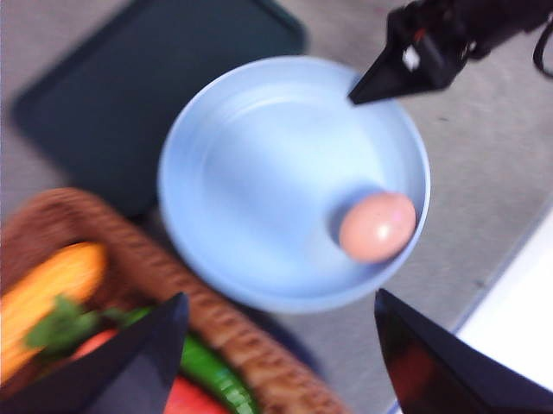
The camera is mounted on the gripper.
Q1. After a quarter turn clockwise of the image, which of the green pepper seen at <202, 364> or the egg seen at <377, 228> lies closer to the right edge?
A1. the egg

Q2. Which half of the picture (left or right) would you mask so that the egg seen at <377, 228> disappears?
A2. right

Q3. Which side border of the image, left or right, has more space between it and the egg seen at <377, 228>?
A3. left

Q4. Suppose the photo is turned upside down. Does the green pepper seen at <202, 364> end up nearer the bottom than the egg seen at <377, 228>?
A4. no

